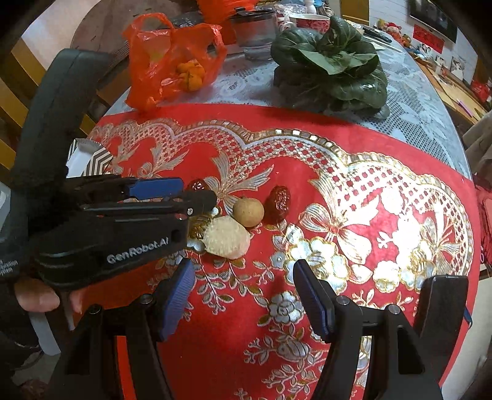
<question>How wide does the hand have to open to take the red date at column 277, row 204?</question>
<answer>20 mm.</answer>
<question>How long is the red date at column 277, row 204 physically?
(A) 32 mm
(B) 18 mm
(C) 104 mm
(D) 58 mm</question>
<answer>A</answer>
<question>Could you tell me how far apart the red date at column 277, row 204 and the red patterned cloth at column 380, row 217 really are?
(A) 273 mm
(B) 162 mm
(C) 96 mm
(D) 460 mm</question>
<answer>C</answer>
